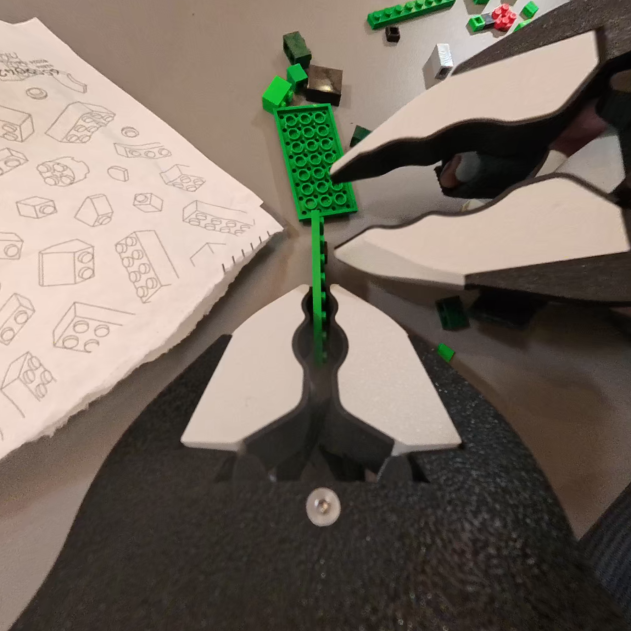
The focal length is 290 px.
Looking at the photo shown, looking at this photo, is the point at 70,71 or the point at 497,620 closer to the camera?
the point at 497,620

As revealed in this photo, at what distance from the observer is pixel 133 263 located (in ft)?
0.36

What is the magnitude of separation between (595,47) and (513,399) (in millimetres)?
146

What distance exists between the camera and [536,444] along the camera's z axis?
151 millimetres

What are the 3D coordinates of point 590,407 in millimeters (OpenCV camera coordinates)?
(153, 51, 157)

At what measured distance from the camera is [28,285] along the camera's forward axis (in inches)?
4.02

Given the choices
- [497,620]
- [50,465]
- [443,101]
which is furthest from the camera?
[50,465]

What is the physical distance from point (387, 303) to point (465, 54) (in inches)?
6.89

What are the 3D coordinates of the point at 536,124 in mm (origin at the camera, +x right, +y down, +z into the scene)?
(71, -61, 89)

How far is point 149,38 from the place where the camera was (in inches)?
6.06

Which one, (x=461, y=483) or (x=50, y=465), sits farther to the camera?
(x=50, y=465)

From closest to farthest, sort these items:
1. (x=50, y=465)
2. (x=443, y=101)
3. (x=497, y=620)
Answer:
(x=497, y=620) → (x=443, y=101) → (x=50, y=465)

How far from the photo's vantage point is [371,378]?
0.262 feet

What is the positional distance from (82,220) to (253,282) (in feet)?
0.23

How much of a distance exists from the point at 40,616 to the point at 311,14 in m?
0.26

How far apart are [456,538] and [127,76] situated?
22.8cm

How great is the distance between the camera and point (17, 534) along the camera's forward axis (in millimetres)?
119

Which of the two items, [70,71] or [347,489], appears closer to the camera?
[347,489]

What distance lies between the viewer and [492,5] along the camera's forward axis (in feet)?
0.61

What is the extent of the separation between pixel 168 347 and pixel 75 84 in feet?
0.45

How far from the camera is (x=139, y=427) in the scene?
68 mm

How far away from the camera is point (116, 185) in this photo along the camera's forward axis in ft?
0.40

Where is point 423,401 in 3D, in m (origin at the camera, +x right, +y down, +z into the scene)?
(0.028, 0.022, 0.073)
